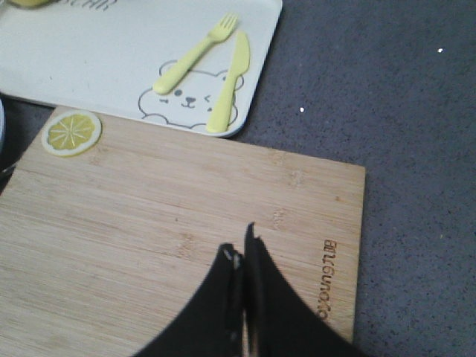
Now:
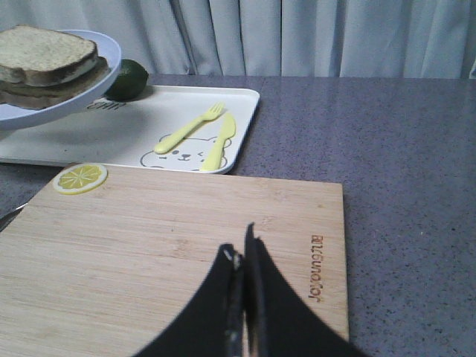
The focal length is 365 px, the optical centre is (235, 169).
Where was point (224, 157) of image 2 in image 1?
[234, 106]
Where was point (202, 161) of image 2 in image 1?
[209, 110]
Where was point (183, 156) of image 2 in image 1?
[187, 100]
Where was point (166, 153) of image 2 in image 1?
[168, 94]
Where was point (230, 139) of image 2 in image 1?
[242, 76]
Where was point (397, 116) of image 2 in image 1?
[445, 52]
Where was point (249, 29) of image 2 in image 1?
out of view
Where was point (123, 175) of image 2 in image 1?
[120, 132]
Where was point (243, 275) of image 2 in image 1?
on the gripper
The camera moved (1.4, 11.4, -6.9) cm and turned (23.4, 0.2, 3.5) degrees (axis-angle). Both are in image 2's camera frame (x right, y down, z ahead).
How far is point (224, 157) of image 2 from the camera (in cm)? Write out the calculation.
Match in image 1: (234, 106)
Lens distortion: small
Corrected for the turn = (234, 106) rotated by (-23.4, -0.2, -3.5) degrees = (233, 257)
Shift in y = 257 - 157 = 100 px
Pixels from centre = 257 - 169 = 88 px
Depth = (focal length · move down - pixels from centre · move ahead) / shift = (365 · 11.4 - 88 · (-6.9)) / 100 = (4161 - (-607.2)) / 100 = 4768.2 / 100 = 47.7 cm
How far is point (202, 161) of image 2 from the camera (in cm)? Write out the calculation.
Match in image 1: (209, 110)
Lens distortion: small
Corrected for the turn = (209, 110) rotated by (-23.4, -0.2, -3.5) degrees = (208, 263)
Shift in y = 263 - 161 = 102 px
Pixels from centre = 263 - 169 = 94 px
Depth = (focal length · move down - pixels from centre · move ahead) / shift = (365 · 11.4 - 94 · (-6.9)) / 102 = (4161 - (-648.6)) / 102 = 4809.6 / 102 = 47.2 cm
